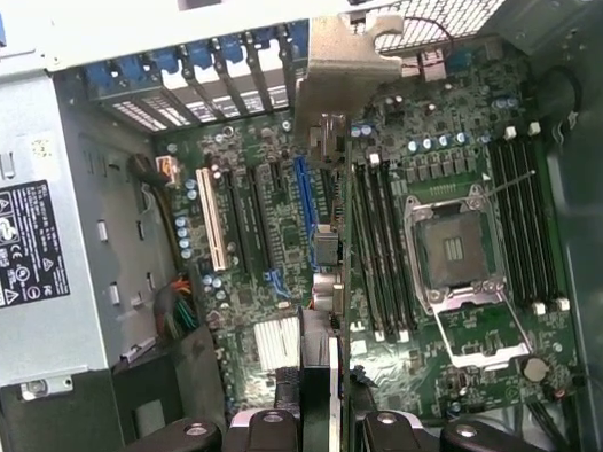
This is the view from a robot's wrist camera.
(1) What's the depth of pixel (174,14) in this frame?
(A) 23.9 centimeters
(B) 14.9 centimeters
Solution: A
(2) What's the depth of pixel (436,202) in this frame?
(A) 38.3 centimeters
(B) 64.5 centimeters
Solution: A
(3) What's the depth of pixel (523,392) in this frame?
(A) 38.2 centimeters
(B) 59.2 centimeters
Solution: A
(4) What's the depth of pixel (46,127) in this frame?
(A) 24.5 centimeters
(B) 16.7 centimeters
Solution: A
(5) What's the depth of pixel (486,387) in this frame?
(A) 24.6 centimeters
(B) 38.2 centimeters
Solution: B
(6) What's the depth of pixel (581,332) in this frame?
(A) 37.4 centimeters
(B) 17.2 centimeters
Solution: A
